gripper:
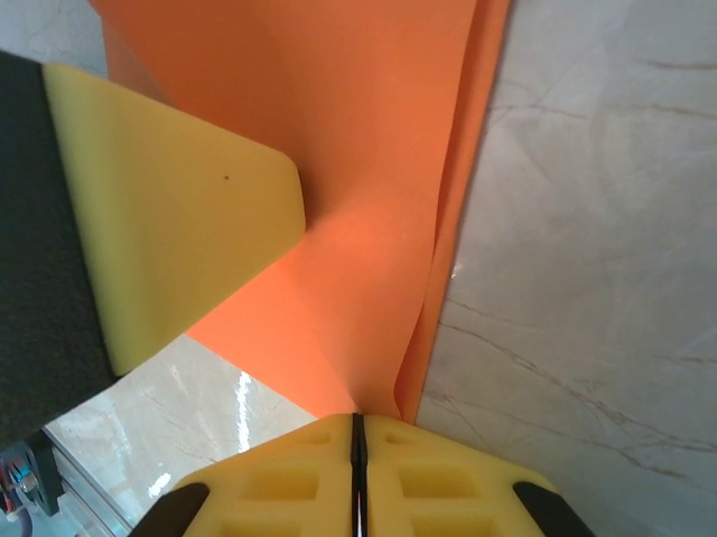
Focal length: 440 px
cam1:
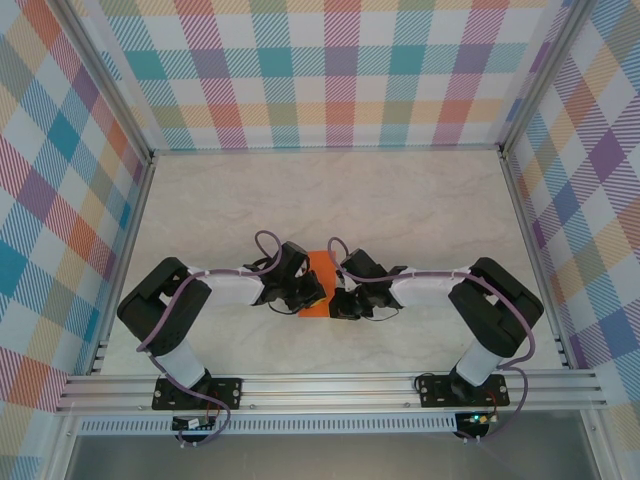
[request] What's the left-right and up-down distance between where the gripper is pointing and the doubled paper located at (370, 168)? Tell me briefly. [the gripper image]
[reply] Slide 0.1 centimetres right and 5.6 centimetres up.
